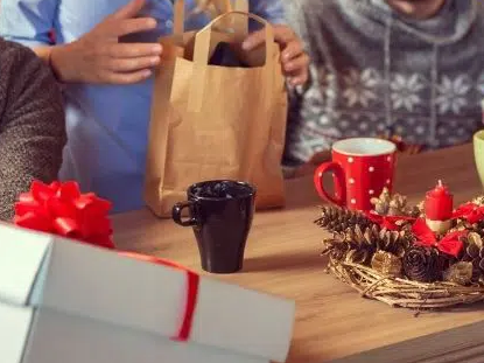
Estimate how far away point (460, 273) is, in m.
1.605
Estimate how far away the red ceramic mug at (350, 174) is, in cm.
189.4
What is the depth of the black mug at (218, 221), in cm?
168.7
